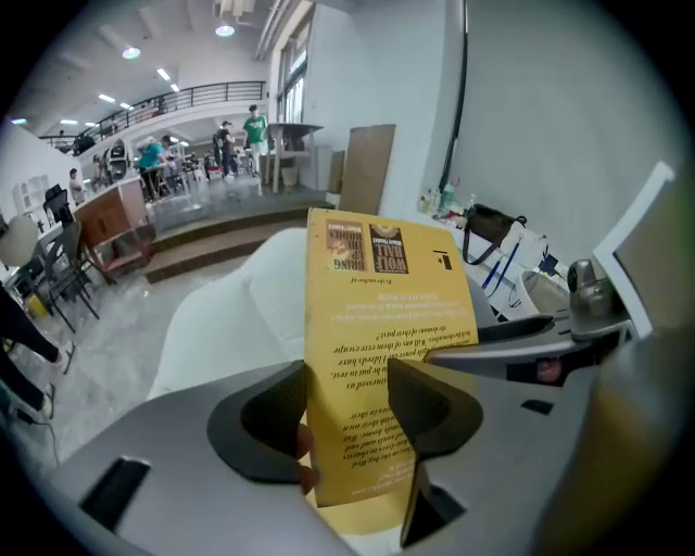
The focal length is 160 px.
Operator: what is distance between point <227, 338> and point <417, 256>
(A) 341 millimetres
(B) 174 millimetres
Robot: A
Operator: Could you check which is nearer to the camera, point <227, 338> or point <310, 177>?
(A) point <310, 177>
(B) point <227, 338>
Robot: B
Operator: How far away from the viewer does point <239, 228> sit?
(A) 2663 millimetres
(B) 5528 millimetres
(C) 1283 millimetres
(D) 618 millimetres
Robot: C
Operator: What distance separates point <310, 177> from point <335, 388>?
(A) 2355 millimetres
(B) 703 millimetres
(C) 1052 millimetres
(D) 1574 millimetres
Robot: A
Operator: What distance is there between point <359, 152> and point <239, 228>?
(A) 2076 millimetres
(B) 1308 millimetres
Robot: B
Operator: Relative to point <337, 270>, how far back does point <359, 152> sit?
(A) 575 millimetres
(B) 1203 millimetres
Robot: B
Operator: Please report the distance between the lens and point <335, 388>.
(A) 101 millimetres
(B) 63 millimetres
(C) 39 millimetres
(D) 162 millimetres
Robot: A
